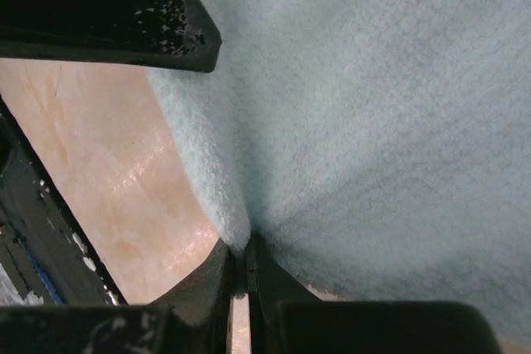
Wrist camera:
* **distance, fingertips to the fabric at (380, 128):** 7.2 centimeters
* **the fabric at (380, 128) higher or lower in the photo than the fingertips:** higher
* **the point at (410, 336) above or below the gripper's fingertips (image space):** below
